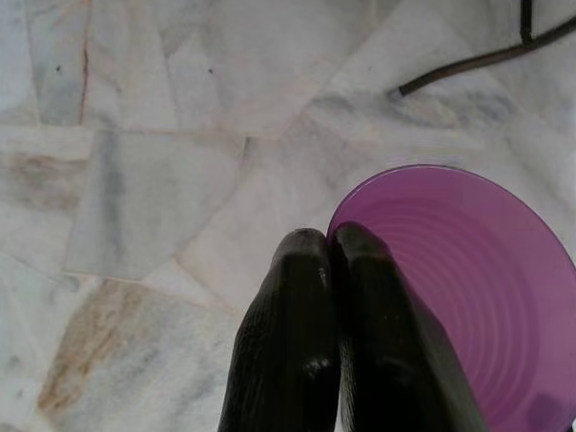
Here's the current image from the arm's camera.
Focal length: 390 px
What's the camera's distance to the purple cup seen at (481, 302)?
I'd estimate 121 mm.
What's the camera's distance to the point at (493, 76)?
I'd estimate 746 mm.
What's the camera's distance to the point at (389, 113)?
I'd estimate 757 mm.
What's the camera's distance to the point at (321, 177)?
I'd estimate 746 mm.
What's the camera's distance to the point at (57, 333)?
I'd estimate 765 mm.
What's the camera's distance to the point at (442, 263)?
I'd estimate 129 mm.
